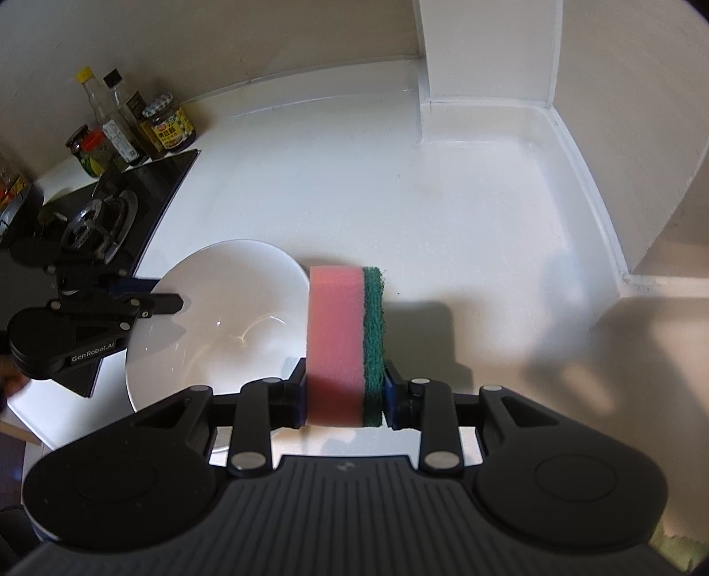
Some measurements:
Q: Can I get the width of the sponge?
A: Around 30 mm, I'd say.
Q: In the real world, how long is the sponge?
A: 66 mm or so.
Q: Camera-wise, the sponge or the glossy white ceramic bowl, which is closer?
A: The sponge is closer to the camera.
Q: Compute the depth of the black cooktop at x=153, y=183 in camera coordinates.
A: Somewhere near 469 mm.
